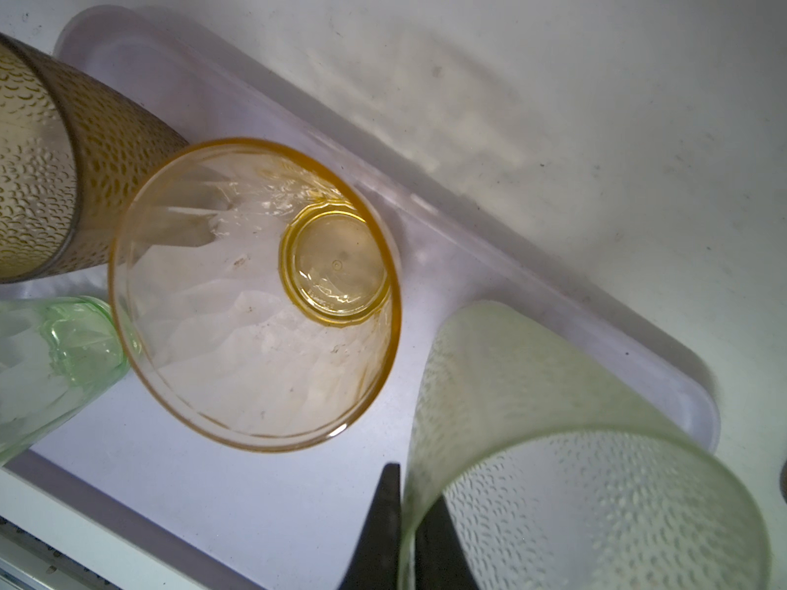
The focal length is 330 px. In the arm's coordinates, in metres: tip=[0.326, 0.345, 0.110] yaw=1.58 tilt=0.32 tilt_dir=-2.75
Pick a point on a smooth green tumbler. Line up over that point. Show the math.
Smooth green tumbler: at (31, 357)
Going straight down, the gripper lands at: (425, 355)
Gap right in the image ≈ -0.170 m
Gap up in the image ≈ 0.014 m
Image right, in the arm's axes = (cos(yaw), sin(yaw)) = (cos(1.58), sin(1.58)) = (-0.009, 1.000)
Image up, in the arm's axes = (-sin(yaw), cos(yaw)) = (-1.000, -0.009)
Move = gap right × image right + gap up × image up = -0.170 × (-0.009, 1.000) + 0.014 × (-1.000, -0.009) = (-0.012, -0.170) m
Goal = tip + move = (0.326, 0.345) + (-0.012, -0.170) = (0.314, 0.175) m
Distance to move = √((-0.012)² + (-0.170)²) = 0.170 m
Lined up before moving (within 0.02 m)? 0.170 ≥ 0.02, so no
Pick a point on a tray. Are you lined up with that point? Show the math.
Tray: at (270, 513)
Going straight down, the gripper lands at: (425, 355)
Gap right in the image ≈ -0.099 m
Gap up in the image ≈ -0.104 m
Image right, in the arm's axes = (cos(yaw), sin(yaw)) = (cos(1.58), sin(1.58)) = (-0.009, 1.000)
Image up, in the arm's axes = (-sin(yaw), cos(yaw)) = (-1.000, -0.009)
Move = gap right × image right + gap up × image up = -0.099 × (-0.009, 1.000) + (-0.104) × (-1.000, -0.009) = (0.105, -0.098) m
Goal = tip + move = (0.326, 0.345) + (0.105, -0.098) = (0.431, 0.247) m
Distance to move = √(0.105² + (-0.098)²) = 0.144 m
Lined up (within 0.02 m)? 0.144 ≥ 0.02, so no
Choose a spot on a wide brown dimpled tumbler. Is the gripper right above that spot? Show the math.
Wide brown dimpled tumbler: at (21, 130)
Going straight down, the gripper lands at: (425, 355)
Gap right in the image ≈ -0.162 m
Gap up in the image ≈ 0.102 m
Image right, in the arm's axes = (cos(yaw), sin(yaw)) = (cos(1.58), sin(1.58)) = (-0.009, 1.000)
Image up, in the arm's axes = (-sin(yaw), cos(yaw)) = (-1.000, -0.009)
Move = gap right × image right + gap up × image up = -0.162 × (-0.009, 1.000) + 0.102 × (-1.000, -0.009) = (-0.101, -0.163) m
Goal = tip + move = (0.326, 0.345) + (-0.101, -0.163) = (0.225, 0.182) m
Distance to move = √((-0.101)² + (-0.163)²) = 0.192 m
Lined up (within 0.02 m)? 0.192 ≥ 0.02, so no
